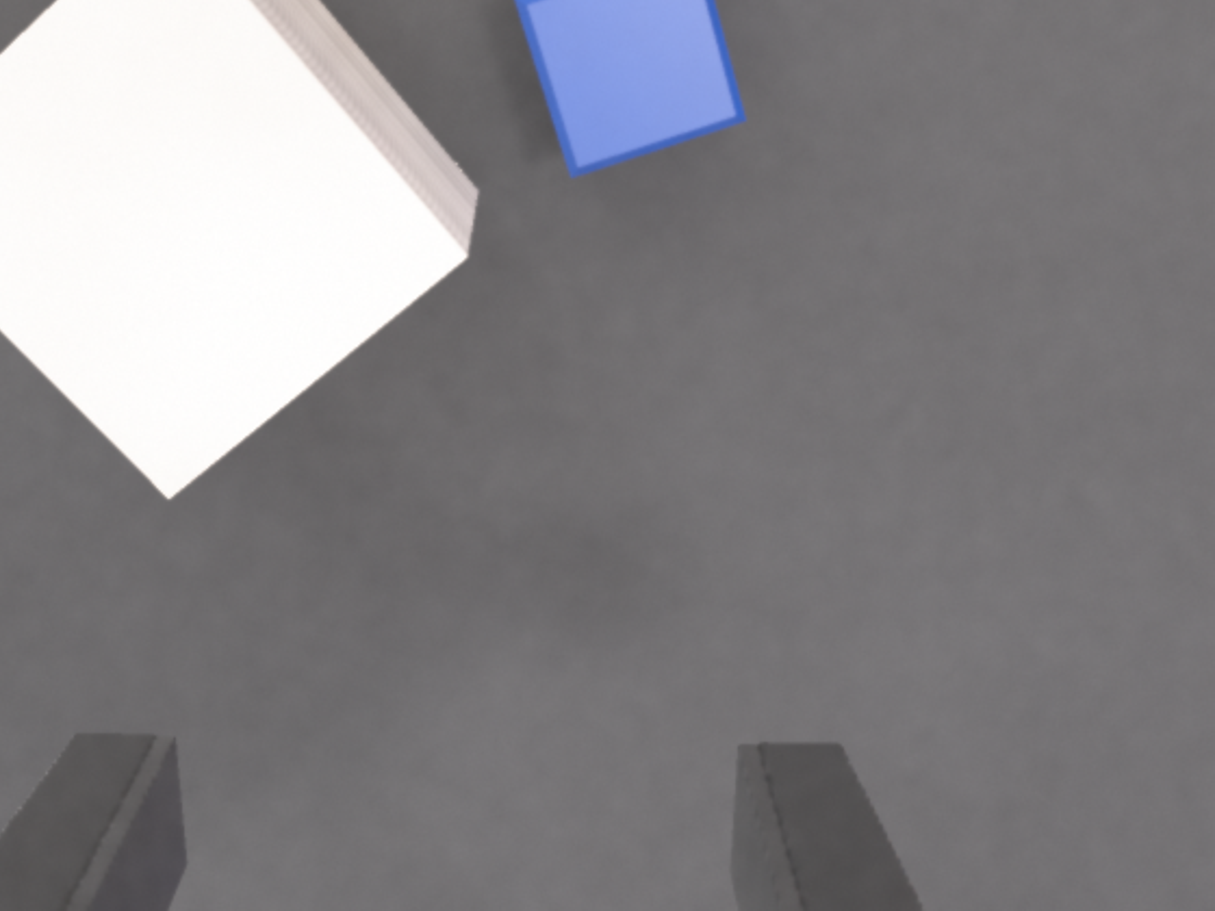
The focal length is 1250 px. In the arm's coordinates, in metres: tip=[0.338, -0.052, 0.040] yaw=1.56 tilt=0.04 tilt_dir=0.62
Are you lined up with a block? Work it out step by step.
Block: pixel (183, 191)
Spot straight below the gripper: (477, 528)
Error right in the image ~ -0.034 m
Error up in the image ~ 0.067 m
Image right, in the arm's axes = (cos(yaw), sin(yaw)) = (cos(1.56), sin(1.56)) = (0.011, 1.000)
Image up, in the arm's axes = (-sin(yaw), cos(yaw)) = (-1.000, 0.011)
Move = error right * image right + error up * image up = -0.034 * (0.011, 1.000) + 0.067 * (-1.000, 0.011) = (-0.067, -0.033) m
Goal = tip + move = (0.338, -0.052) + (-0.067, -0.033) = (0.271, -0.085) m
Length of the move = sqrt((-0.067)**2 + (-0.033)**2) = 0.075 m
Lined up (within 0.02 m)? 0.075 >= 0.02, so no
